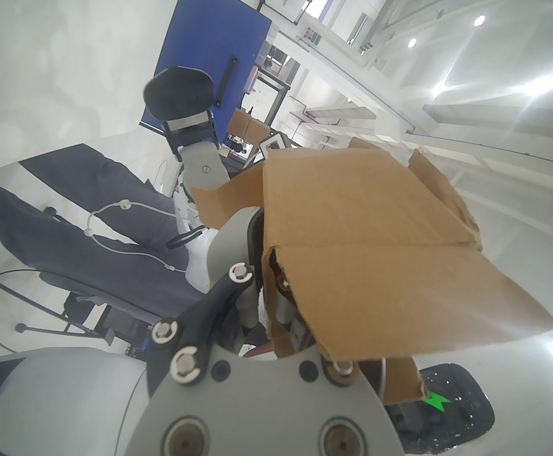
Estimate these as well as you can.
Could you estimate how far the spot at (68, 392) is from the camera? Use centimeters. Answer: Around 25.9 centimeters.
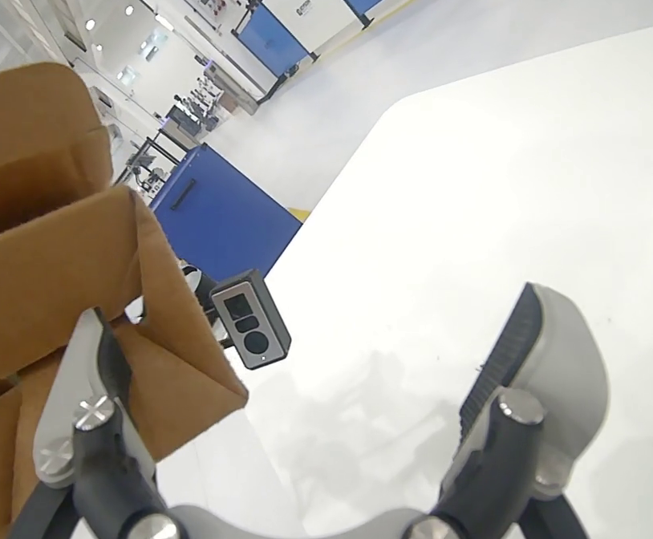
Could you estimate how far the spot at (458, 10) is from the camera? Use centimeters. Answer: Around 277.1 centimeters.
